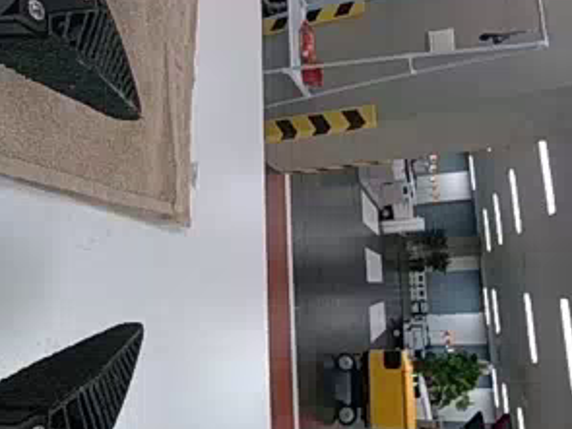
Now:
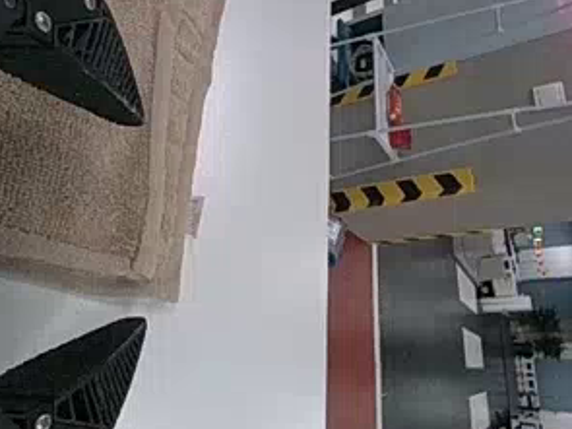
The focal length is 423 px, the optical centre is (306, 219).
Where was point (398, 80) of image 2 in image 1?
[310, 15]
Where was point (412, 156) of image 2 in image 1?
[322, 92]
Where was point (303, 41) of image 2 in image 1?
[243, 30]
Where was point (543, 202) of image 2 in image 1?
[433, 137]
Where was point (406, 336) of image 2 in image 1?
[316, 257]
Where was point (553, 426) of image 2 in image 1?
[437, 325]
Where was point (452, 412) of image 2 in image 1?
[355, 320]
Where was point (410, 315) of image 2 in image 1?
[319, 238]
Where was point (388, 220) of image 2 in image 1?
[300, 152]
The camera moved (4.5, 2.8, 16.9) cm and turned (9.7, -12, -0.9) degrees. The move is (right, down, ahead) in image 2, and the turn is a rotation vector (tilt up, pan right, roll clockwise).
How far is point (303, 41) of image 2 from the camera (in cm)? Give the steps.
Same point in image 1: (243, 30)
Lens distortion: small
Without the rotation = (243, 30) rotated by (-9.7, 12, 0.9) degrees = (336, 112)
Shift in y = 112 - 41 = 71 px
Pixels from centre = 112 - 219 = -107 px
Depth = (focal length * move down - pixels from centre * move ahead) / shift = (423 * 2.8 - (-107) * 16.9) / 71 = (1184.4 - (-1808.3)) / 71 = 2992.7 / 71 = 42.2 cm
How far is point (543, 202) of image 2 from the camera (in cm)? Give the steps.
Same point in image 1: (433, 137)
Lens distortion: small
Without the rotation = (433, 137) rotated by (-9.7, 12, 0.9) degrees = (535, 209)
Shift in x = 535 - 543 = -8 px, too small to triangulate
Depth by eye ≈ 214.5 cm
